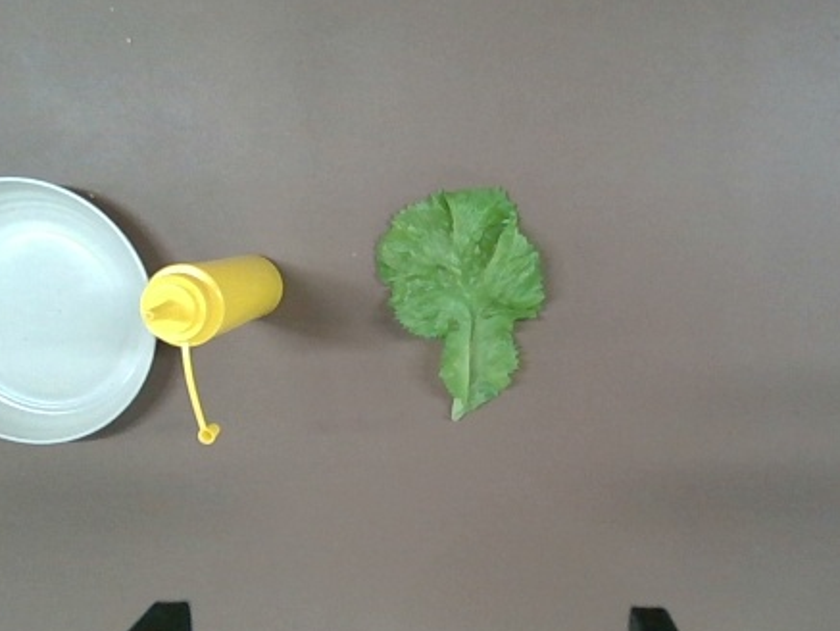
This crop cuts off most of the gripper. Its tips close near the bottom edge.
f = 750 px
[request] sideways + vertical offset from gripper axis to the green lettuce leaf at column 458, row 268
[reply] Right: 0.9 cm / up: 7.7 cm
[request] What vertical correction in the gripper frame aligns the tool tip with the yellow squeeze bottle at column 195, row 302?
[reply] Up: 5.8 cm
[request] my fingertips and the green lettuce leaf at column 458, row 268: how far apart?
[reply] Approx. 39.4 cm
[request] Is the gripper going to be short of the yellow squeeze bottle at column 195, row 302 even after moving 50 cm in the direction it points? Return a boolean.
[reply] False
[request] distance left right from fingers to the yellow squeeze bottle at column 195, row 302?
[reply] Left: 13.8 cm
